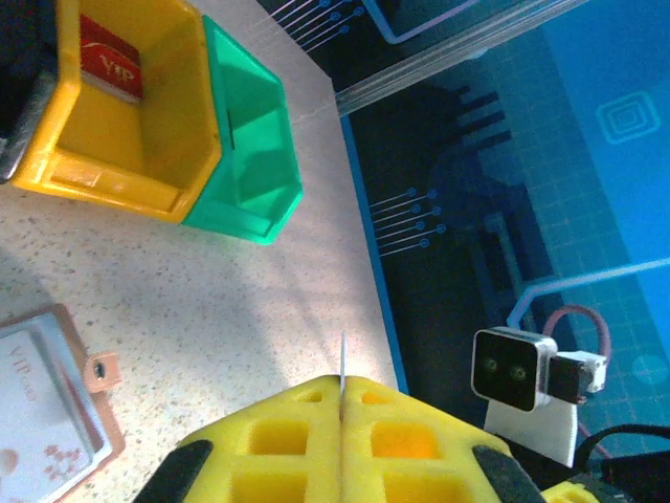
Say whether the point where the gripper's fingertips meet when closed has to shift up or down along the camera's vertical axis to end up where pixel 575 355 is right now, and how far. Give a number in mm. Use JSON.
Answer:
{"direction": "down", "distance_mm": 26}

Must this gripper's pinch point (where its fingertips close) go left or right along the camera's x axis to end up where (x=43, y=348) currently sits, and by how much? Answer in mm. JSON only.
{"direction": "left", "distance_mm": 170}

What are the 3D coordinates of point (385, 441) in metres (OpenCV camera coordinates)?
(0.009, 0.033, 0.071)

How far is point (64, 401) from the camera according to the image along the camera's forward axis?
234 mm

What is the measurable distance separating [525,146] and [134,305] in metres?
0.714

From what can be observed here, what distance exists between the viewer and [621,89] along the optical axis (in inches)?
27.21

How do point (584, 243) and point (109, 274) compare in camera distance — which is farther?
point (584, 243)

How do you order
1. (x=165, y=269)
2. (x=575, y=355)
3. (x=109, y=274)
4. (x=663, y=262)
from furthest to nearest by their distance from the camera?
(x=663, y=262), (x=165, y=269), (x=109, y=274), (x=575, y=355)

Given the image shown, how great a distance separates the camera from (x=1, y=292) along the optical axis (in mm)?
230

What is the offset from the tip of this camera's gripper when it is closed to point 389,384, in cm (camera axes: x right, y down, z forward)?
(9.1, 19.0, 59.3)

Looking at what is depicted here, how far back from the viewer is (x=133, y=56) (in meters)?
0.356

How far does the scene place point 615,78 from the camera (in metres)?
0.698

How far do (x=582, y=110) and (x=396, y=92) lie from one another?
0.367m

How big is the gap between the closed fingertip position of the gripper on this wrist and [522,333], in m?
0.192

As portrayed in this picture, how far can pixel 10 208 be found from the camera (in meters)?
0.247

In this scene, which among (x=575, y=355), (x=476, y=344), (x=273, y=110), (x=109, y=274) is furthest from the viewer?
(x=273, y=110)

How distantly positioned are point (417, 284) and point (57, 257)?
0.643 meters

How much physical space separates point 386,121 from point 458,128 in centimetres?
16.0

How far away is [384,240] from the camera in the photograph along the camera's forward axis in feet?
2.795

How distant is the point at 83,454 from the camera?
234 mm

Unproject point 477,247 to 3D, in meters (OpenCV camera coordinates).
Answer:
(0.267, -0.006, 0.762)

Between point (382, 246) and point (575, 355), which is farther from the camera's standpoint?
point (382, 246)

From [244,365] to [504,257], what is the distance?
53.5cm

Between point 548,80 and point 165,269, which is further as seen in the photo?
point 548,80

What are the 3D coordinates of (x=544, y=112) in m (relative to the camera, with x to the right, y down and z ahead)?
(0.387, -0.254, 0.745)

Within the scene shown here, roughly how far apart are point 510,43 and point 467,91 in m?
0.119

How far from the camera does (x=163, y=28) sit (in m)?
0.349
